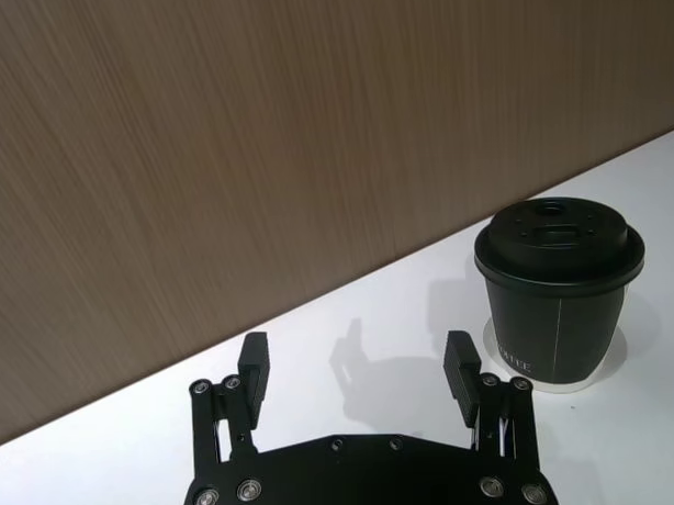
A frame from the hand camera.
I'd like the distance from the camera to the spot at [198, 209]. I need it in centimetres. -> 34.2 cm
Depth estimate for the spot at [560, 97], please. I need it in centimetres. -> 47.0 cm
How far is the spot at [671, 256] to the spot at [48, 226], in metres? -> 0.489 m
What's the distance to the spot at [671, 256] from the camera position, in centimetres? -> 36.1 cm
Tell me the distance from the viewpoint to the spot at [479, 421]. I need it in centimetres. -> 14.6 cm
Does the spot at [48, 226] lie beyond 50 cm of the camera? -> no
